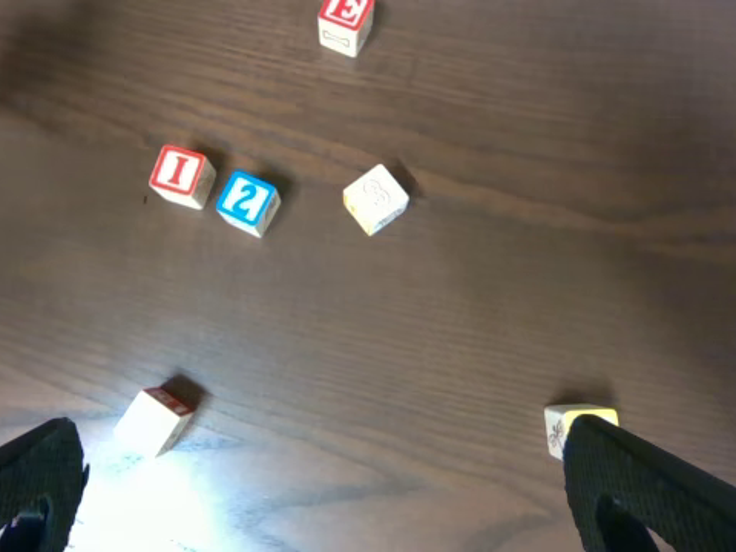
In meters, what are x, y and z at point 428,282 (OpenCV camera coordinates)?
(0.039, 0.005, 0.337)

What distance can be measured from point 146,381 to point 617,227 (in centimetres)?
33.0

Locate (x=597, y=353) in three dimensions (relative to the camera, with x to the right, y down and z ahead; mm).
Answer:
(145, 50, 334)

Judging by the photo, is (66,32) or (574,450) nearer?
(574,450)

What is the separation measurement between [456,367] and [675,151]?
21.2cm

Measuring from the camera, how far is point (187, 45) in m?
0.358

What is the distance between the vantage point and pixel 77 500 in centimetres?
8.9

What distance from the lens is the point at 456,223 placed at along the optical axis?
1.131 ft

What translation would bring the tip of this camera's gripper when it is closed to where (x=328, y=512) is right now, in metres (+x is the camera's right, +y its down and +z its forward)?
(-0.015, 0.114, 0.216)

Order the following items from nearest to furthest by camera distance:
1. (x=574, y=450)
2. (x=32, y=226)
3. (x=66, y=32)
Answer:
(x=574, y=450) < (x=32, y=226) < (x=66, y=32)

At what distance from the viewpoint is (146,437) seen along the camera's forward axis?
0.928ft

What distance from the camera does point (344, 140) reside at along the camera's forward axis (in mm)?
351

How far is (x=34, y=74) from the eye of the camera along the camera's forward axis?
1.144ft

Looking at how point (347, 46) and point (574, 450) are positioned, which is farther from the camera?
point (347, 46)

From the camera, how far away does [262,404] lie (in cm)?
31.9

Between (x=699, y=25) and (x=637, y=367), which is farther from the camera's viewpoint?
(x=699, y=25)

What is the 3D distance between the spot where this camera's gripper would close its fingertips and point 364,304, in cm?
23.9

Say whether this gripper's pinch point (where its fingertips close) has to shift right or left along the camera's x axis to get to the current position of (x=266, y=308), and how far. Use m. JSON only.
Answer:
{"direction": "left", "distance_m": 0.059}

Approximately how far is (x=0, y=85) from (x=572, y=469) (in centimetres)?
44.1

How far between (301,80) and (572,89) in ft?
0.631

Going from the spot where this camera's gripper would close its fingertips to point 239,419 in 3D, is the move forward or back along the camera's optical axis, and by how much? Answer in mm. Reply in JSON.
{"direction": "forward", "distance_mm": 222}

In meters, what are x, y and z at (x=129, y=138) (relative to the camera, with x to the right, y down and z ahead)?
(-0.173, -0.100, 0.344)

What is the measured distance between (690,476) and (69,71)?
427 millimetres

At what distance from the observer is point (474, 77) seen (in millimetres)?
363

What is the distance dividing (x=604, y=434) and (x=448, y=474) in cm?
25.0

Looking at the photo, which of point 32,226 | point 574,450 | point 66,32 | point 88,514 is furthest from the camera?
point 66,32

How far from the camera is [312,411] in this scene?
12.59 inches
